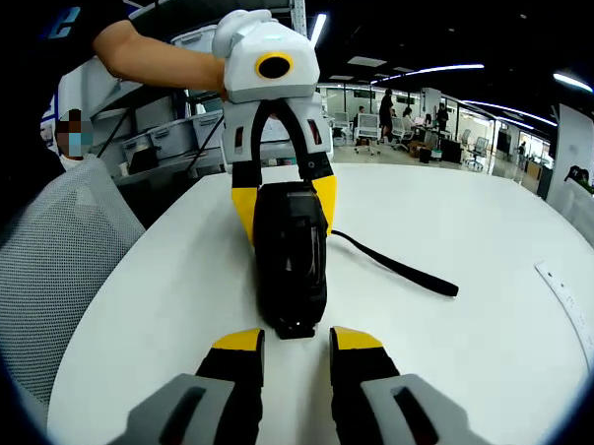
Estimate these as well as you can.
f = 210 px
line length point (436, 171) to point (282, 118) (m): 0.504
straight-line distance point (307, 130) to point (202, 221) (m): 0.203
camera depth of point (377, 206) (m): 0.294
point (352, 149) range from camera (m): 4.201
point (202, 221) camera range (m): 0.285
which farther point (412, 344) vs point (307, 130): point (307, 130)
